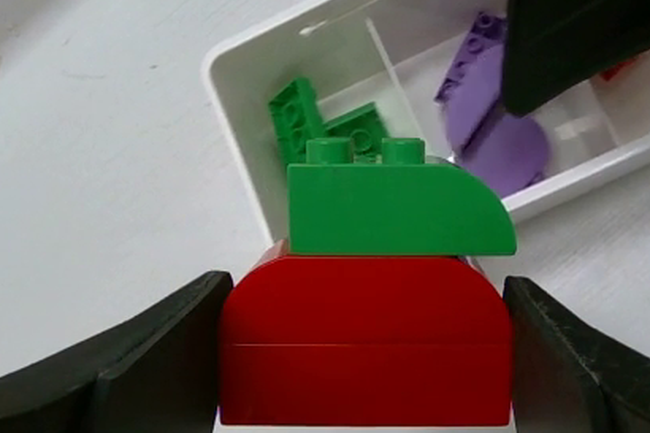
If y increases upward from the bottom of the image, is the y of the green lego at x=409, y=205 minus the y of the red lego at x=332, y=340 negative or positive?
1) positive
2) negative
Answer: 1
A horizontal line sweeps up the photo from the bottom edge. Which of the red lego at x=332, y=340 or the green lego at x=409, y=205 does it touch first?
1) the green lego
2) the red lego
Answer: 2
